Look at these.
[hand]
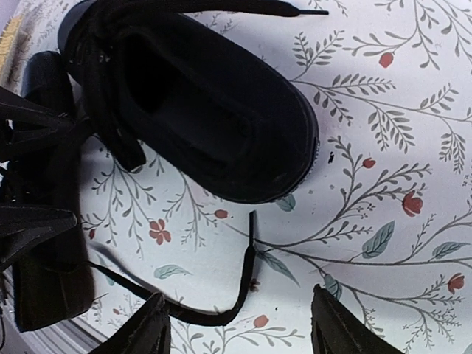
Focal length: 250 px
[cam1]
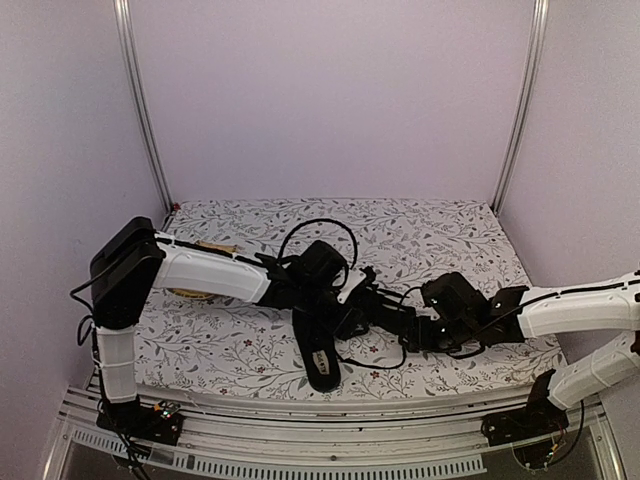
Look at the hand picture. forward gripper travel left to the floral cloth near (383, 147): 1.8 inches.
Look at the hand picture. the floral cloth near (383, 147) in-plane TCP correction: 2.9 inches to the right; 2.0 inches up.
